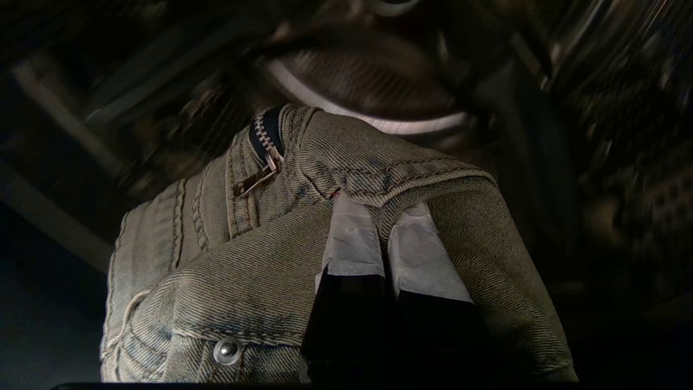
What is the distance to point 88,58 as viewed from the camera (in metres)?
0.324

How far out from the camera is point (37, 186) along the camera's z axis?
0.833 feet

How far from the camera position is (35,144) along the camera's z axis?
0.880ft

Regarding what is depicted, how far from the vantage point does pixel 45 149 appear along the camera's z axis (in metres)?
0.275

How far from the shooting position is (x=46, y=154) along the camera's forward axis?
0.273 metres

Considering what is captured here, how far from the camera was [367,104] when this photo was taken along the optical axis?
0.536 meters

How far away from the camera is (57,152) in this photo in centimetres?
28.4

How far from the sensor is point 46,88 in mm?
289
